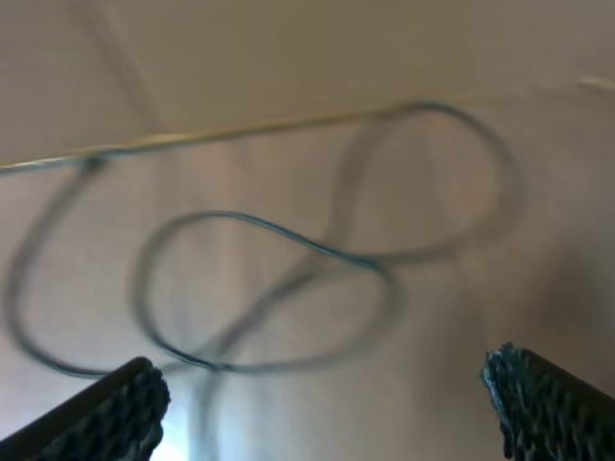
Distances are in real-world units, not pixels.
Q: Based on this photo, what's the distance between the spot at pixel <318, 170> and the spot at pixel <113, 51>?
A: approx. 19.3cm
Q: Compare the depth of the spot at pixel <109, 33> and the spot at pixel <318, 170>. Which is farther?
A: the spot at pixel <318, 170>
Q: depth from camera for the spot at pixel <267, 402>
A: approx. 32.5cm
Q: Looking at this photo, what's the depth of the spot at pixel <259, 237>?
A: approx. 37.7cm
Q: please estimate depth for the spot at pixel <543, 112>
A: approx. 42.3cm
Q: Tell me if the spot at pixel <545, 54> is farther away than the spot at pixel <113, 51>. Yes or no?
A: yes
Q: Give me the direct distance from the spot at pixel <543, 112> to the spot at pixel <545, 54>.
A: approx. 6.0cm
